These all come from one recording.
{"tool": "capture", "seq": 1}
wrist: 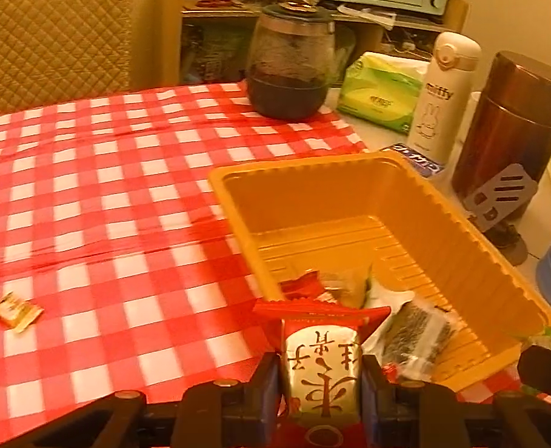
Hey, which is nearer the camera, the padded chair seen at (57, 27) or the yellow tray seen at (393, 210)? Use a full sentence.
Of the padded chair seen at (57, 27) and the yellow tray seen at (393, 210), the lower depth value goes to the yellow tray.

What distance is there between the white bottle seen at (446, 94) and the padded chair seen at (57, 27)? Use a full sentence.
The vector from the white bottle seen at (446, 94) to the padded chair seen at (57, 27) has a length of 102 centimetres.

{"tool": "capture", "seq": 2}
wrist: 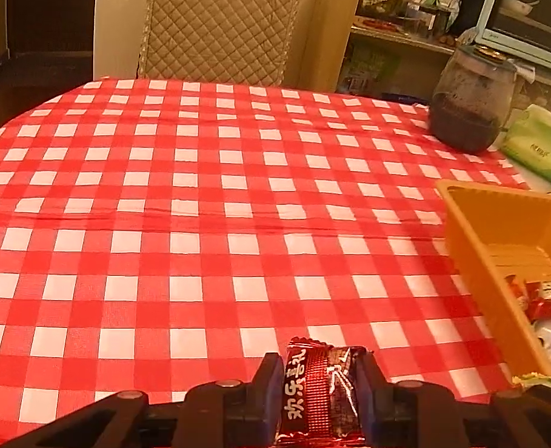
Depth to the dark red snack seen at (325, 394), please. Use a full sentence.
The estimated depth of the dark red snack seen at (325, 394) from the camera is 13 centimetres.

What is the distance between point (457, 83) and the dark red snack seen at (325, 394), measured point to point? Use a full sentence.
distance from point (457, 83) to the dark red snack seen at (325, 394) is roughly 64 centimetres

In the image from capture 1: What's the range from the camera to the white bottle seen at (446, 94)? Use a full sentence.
From the lens, the white bottle seen at (446, 94) is about 55 centimetres away.

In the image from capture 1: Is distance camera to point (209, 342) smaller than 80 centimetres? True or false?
True

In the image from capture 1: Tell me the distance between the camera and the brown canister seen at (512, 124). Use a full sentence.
The camera sees the brown canister seen at (512, 124) at a depth of 47 centimetres.

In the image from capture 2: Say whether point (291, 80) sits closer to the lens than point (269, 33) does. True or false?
False

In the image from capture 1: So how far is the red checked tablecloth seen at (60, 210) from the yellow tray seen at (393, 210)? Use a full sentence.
In the real scene, the red checked tablecloth seen at (60, 210) and the yellow tray seen at (393, 210) are separated by 36 centimetres, point to point.

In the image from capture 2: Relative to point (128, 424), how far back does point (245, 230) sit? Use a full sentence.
The additional distance from the camera to point (245, 230), beyond point (128, 424), is 36 centimetres.

